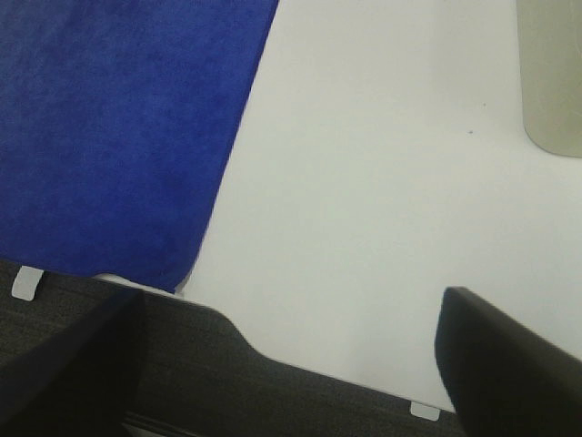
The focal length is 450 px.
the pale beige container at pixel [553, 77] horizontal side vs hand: Right
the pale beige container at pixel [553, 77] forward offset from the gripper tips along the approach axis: 10.6 inches
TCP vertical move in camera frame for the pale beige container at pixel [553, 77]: Up
